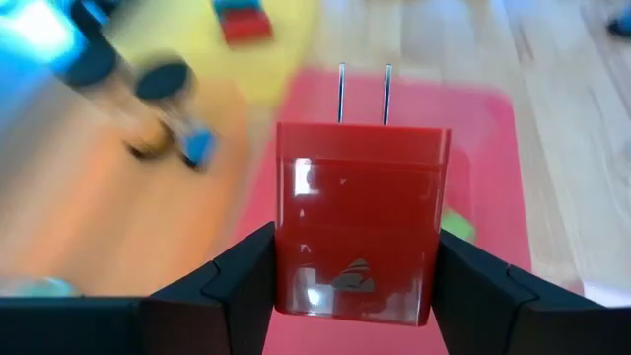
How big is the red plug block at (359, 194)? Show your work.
Actual size ≈ 5.3 cm
Opposite edges: (354, 320), (363, 125)
Apparent size = √((363 - 354)² + (320 - 125)²) = 195 px
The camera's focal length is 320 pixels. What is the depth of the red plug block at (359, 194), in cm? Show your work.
Distance from the camera = focal length × actual size / apparent size = 320 × 5.3 / 195 = 8.7 cm
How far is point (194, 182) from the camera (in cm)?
30.3
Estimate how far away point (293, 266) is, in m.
0.088
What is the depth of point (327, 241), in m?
0.086
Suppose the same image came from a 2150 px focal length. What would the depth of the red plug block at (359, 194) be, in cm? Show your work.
Distance from the camera = focal length × actual size / apparent size = 2150 × 5.3 / 195 = 58.4 cm
